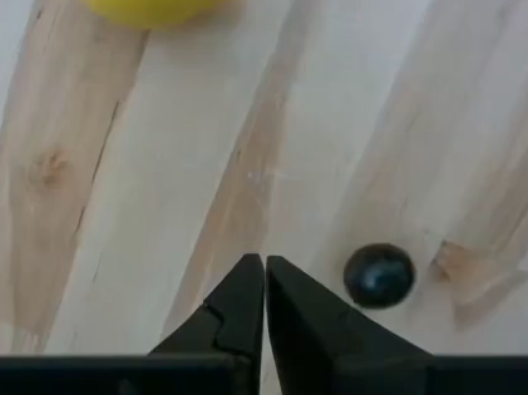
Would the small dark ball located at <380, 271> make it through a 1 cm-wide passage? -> No
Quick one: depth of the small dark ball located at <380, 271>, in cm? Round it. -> 17
